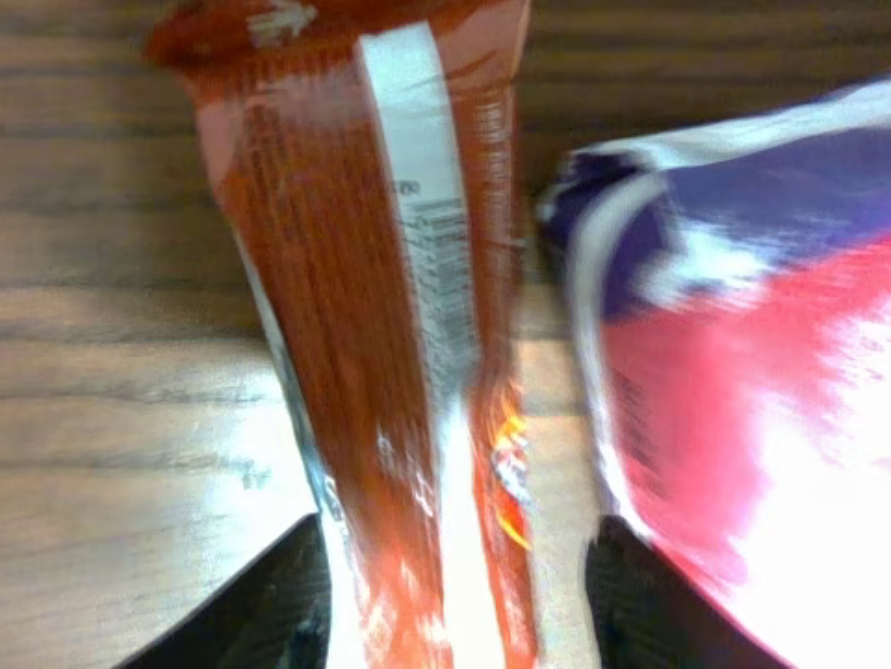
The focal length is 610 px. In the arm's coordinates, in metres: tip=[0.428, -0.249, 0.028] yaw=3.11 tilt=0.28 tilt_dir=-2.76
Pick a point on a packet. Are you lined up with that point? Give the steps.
Packet: pixel (349, 91)
Where the gripper would land: (447, 548)
Gap right in the image ≈ -0.012 m
Gap up in the image ≈ 0.067 m
Image right, in the arm's axes = (cos(yaw), sin(yaw)) = (cos(3.11), sin(3.11)) = (-1.000, 0.032)
Image up, in the arm's axes = (-sin(yaw), cos(yaw)) = (-0.032, -1.000)
Move = gap right × image right + gap up × image up = -0.012 × (-1.000, 0.032) + 0.067 × (-0.032, -1.000) = (0.010, -0.067) m
Goal = tip + move = (0.428, -0.249) + (0.010, -0.067) = (0.438, -0.316) m
Length of the move = √(0.010² + (-0.067)²) = 0.068 m
Lined up (within 0.02 m)? 0.068 ≥ 0.02, so no
